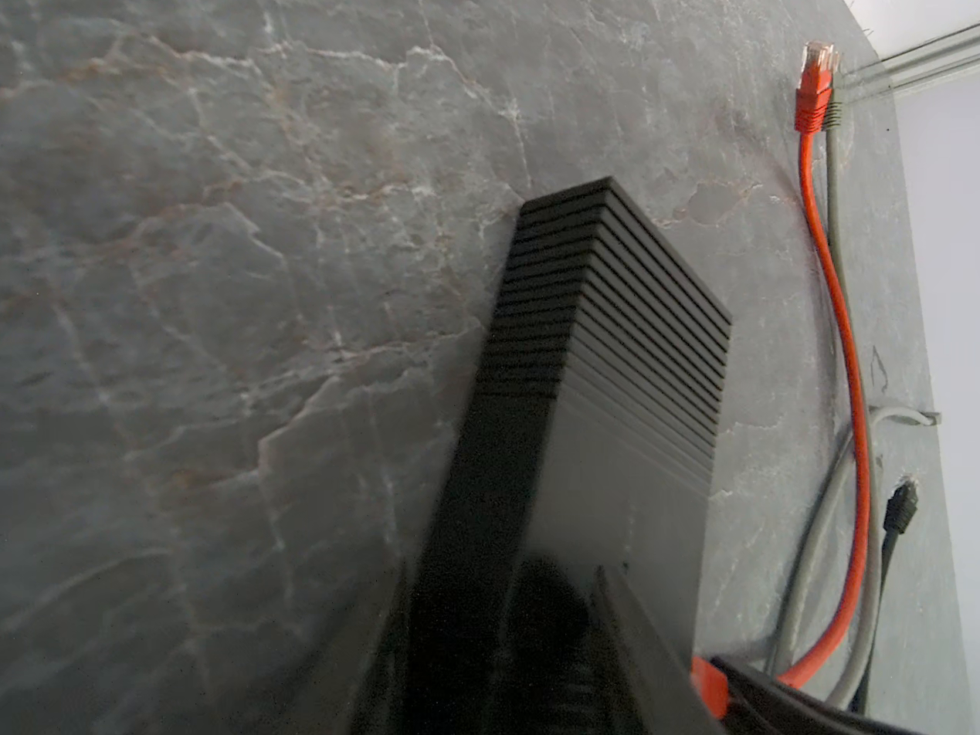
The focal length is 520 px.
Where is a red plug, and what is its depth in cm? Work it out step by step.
Position in the image: (813, 93)
Endpoints: (806, 134), (824, 43)
Apparent span = sqrt((824 - 806)**2 + (134 - 43)**2) = 93 px
Actual span ~ 4.7 cm
Depth = focal length * actual span / apparent span = 520 * 4.7 / 93 = 26.3 cm
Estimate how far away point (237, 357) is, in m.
0.086
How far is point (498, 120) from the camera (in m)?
0.135
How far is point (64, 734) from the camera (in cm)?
6.7
